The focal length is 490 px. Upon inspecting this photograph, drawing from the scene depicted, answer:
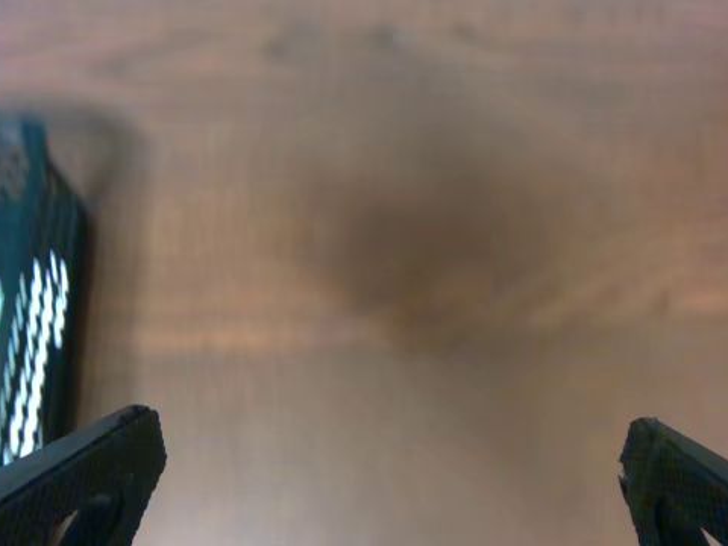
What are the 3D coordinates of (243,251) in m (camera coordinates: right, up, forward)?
(-0.086, 0.016, 0.359)

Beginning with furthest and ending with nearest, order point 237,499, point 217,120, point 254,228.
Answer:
point 217,120 > point 254,228 > point 237,499

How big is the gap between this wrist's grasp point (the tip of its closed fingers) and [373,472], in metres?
0.230

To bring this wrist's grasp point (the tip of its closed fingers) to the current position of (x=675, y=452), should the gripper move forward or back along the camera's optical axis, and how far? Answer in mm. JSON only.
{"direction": "back", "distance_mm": 18}

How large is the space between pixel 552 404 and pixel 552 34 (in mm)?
340

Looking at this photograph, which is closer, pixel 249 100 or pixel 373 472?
pixel 373 472

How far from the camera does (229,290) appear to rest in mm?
348

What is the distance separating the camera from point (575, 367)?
33.4 centimetres

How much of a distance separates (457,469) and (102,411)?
226mm

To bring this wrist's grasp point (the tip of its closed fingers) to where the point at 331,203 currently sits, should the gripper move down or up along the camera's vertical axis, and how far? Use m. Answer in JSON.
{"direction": "up", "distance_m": 0.087}

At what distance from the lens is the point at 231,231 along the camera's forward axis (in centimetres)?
36.5

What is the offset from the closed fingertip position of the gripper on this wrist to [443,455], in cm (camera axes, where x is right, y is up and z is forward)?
(4.6, -8.2, 21.6)

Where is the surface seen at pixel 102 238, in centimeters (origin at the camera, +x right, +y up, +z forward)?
(-18.7, 2.4, 36.0)

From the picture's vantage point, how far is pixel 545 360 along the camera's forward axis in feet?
1.100

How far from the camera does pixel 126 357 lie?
329mm

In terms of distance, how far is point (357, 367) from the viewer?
0.330m

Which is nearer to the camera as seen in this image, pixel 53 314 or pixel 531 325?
pixel 53 314

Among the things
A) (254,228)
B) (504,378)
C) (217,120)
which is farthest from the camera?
(217,120)

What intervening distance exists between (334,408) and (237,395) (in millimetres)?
63

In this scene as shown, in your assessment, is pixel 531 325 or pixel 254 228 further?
pixel 254 228

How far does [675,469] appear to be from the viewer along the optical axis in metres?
0.076

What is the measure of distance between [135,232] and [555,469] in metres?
0.331

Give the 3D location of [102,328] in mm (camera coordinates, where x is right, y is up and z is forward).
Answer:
(-174, -37, 335)

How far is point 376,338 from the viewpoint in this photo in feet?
1.109

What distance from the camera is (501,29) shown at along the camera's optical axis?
0.449m

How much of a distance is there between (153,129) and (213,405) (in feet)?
0.733

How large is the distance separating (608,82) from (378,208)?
0.817 feet
